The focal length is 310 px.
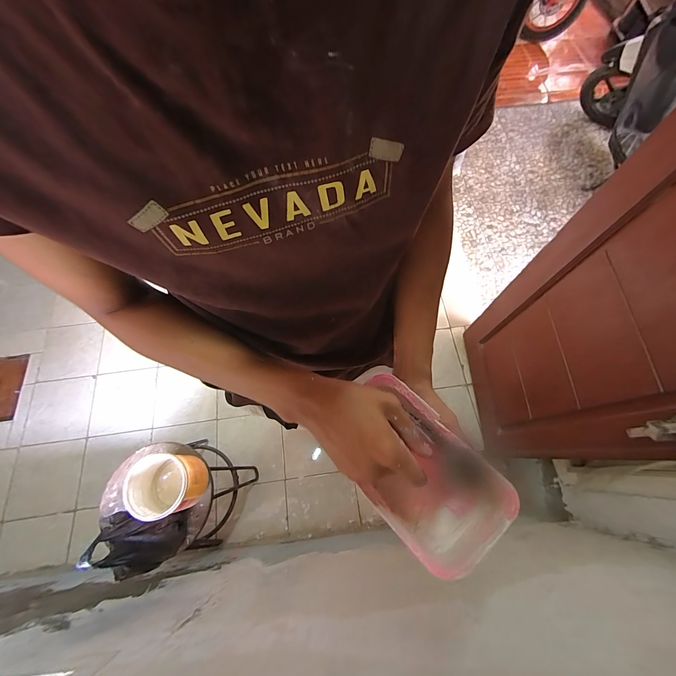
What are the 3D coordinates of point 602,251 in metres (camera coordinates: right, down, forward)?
(0.611, -0.201, 0.715)

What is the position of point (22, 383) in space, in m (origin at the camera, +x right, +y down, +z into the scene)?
(-1.600, 0.233, 1.546)

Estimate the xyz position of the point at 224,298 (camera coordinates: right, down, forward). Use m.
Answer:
(-0.103, -0.035, 0.275)

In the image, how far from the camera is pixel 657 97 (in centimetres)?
161.3

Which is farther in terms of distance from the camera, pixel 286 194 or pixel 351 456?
pixel 351 456

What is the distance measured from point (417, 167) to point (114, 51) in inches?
7.25

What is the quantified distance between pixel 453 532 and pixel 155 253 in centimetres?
39.4

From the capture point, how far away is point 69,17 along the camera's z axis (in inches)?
4.69

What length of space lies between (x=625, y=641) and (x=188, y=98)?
0.817 metres

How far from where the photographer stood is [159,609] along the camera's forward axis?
0.760 metres

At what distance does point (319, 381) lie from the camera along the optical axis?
0.965 feet

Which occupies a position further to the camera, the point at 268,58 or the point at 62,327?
the point at 62,327

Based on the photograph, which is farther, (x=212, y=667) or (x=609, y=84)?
(x=609, y=84)

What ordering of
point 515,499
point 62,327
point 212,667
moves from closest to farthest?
point 515,499
point 212,667
point 62,327

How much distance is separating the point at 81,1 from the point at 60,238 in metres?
0.128

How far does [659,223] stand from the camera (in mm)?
585

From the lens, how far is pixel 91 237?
19.7 centimetres

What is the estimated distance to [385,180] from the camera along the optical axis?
0.737 ft

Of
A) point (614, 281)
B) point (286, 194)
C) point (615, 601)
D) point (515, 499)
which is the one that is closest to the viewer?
point (286, 194)

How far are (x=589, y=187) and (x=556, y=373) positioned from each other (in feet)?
5.699

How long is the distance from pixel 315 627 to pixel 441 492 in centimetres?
47.3

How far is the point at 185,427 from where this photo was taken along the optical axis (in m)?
1.417

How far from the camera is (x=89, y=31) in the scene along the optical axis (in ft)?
0.402
